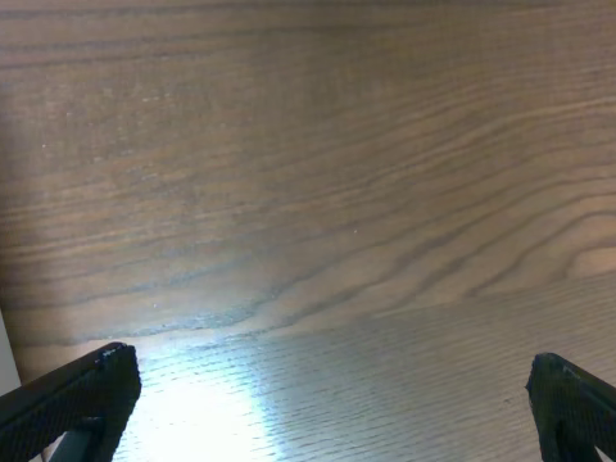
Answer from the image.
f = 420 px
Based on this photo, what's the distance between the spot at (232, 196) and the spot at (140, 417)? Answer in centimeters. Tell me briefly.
Just about 15.9 cm.
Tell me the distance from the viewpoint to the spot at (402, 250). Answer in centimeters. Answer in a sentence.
It's about 28.2 cm away.
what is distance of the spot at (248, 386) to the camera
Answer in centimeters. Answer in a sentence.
I'd say 28.4 cm.
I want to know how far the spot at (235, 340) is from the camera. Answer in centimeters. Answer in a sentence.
I'd estimate 28.1 cm.
